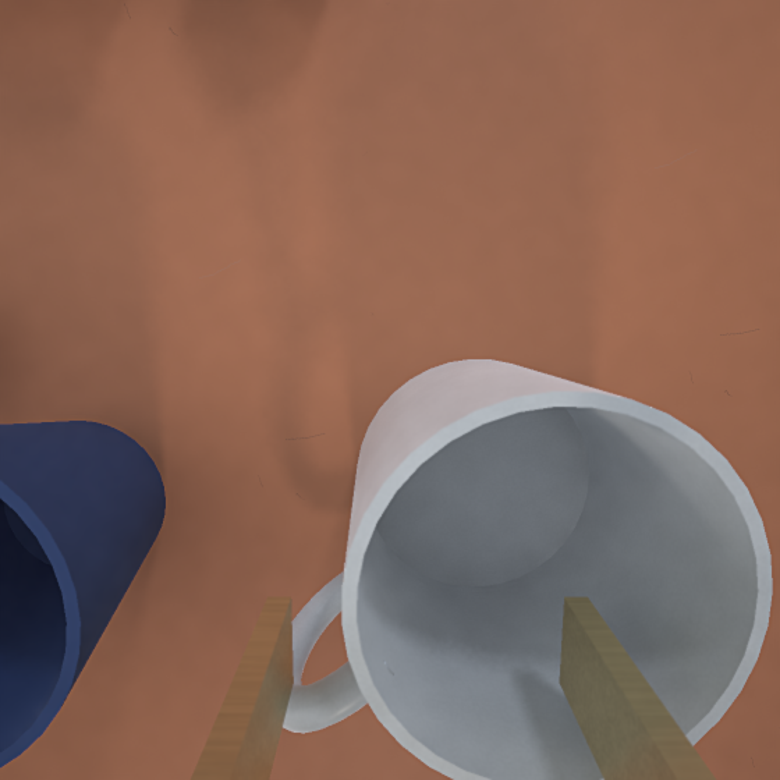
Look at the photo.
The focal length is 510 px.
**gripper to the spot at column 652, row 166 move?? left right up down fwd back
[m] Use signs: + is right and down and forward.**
[0.082, -0.130, 0.071]

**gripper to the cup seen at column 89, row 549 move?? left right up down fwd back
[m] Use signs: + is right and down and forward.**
[-0.081, -0.024, -0.002]

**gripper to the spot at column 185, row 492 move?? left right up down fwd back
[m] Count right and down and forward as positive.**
[-0.084, -0.014, 0.064]

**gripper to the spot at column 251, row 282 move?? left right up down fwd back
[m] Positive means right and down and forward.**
[-0.057, -0.090, 0.066]

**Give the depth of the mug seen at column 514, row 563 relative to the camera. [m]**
0.192

